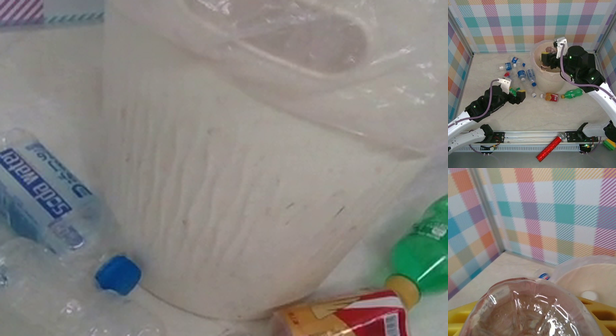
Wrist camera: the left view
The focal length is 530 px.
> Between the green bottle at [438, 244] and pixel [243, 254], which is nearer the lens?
pixel [243, 254]
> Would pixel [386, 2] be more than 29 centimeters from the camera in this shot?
no
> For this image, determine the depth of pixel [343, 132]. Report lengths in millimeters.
approx. 261 millimeters
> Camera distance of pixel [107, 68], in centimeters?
approx. 33.2 centimeters
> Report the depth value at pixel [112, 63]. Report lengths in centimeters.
approx. 31.7 centimeters
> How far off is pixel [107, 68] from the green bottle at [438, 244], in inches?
approx. 12.4 inches
